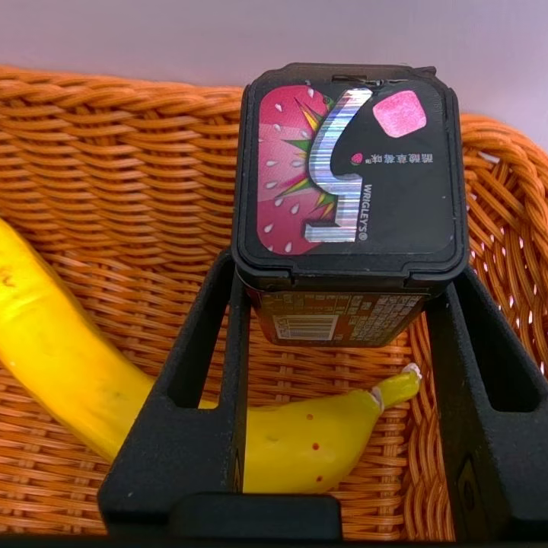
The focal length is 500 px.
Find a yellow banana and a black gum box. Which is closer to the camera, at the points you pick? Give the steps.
Yellow banana: pixel (308, 434), depth: about 17.5 cm
Black gum box: pixel (349, 218), depth: about 8.5 cm
Depths: 8.5 < 17.5
Answer: black gum box
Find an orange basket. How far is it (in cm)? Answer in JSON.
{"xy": [92, 154], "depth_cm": 20.0}
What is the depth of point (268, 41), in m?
0.176
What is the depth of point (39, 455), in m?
0.197
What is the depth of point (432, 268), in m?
0.083
